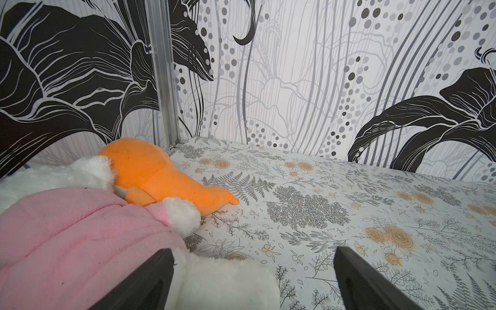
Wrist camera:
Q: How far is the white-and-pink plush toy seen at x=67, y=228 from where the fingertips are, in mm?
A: About 144 millimeters from the white-and-pink plush toy seen at x=67, y=228.
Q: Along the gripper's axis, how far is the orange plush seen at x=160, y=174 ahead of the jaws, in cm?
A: 15.3 centimeters.
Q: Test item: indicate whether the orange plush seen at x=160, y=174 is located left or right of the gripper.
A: Left.
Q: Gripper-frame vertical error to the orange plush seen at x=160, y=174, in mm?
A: The up/down offset of the orange plush seen at x=160, y=174 from the tool axis, in gripper coordinates, is 49 millimeters down.
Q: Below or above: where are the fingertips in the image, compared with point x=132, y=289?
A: In the image, the fingertips are above point x=132, y=289.
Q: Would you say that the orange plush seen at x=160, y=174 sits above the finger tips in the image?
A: Yes.
